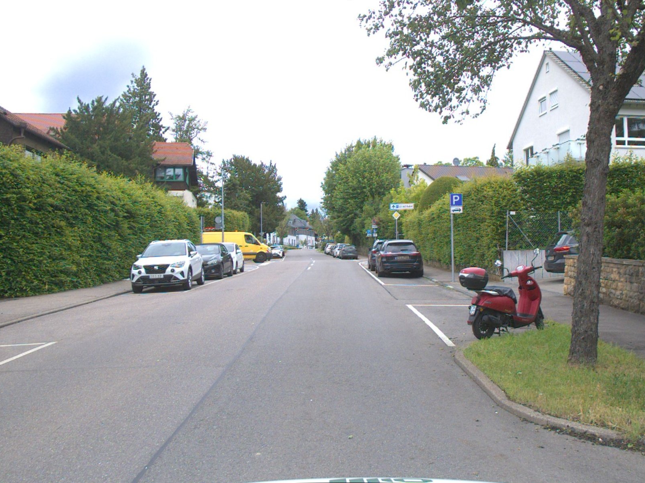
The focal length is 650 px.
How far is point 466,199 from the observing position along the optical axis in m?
25.0

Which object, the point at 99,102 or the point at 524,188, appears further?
the point at 99,102

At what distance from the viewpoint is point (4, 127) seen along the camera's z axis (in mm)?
31326

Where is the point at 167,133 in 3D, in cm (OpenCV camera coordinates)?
(-1891, -1266, 8020)

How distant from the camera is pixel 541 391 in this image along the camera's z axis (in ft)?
20.4

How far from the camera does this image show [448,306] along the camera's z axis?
587 inches

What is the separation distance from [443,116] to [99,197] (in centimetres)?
1732

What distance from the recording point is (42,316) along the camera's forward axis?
14220mm

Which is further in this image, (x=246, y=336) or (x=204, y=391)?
(x=246, y=336)

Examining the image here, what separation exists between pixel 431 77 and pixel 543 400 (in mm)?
5167

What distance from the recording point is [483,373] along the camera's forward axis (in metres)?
7.35

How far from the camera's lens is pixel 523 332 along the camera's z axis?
968cm

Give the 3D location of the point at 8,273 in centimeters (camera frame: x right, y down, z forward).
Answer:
(-860, 83, 1822)

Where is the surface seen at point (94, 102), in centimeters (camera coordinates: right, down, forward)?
(-1918, -1120, 5563)

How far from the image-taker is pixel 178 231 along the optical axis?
35.1 metres

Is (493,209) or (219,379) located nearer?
(219,379)

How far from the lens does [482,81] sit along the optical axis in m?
9.41

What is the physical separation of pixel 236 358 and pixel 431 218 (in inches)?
1031

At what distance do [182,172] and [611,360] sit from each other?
63.8 m

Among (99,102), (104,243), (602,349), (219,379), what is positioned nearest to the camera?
(219,379)

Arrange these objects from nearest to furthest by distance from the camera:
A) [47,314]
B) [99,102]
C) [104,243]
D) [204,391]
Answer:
[204,391] → [47,314] → [104,243] → [99,102]

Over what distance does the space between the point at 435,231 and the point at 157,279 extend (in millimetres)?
17366

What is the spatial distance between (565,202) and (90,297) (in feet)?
51.2
